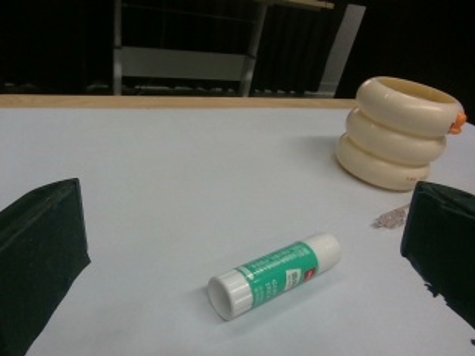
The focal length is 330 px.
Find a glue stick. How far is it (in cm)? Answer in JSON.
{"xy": [274, 274], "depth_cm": 19.3}
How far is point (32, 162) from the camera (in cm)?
28.7
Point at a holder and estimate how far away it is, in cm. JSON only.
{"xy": [400, 130], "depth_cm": 31.5}
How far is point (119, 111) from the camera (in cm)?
40.9
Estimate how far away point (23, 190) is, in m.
0.253
